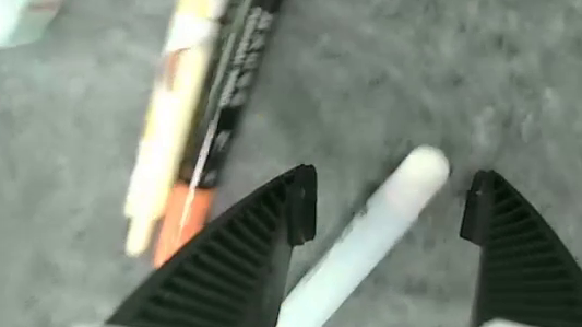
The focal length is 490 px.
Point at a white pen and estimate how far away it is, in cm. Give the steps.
Pixel: (359, 248)
Edges: (336, 241), (371, 271)
Size in the image = √((371 - 336)² + (271 - 241)²) = 46 px
Physical size ≈ 1.2 cm
Distance from the camera = focal length × physical size / size in the image = 490 × 1.2 / 46 = 12.8 cm
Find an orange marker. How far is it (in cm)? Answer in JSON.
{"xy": [261, 3], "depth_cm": 11.9}
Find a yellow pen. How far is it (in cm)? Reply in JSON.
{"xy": [201, 22], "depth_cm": 11.9}
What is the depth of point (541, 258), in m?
0.095
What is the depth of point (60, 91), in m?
0.131
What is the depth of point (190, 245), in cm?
9.7
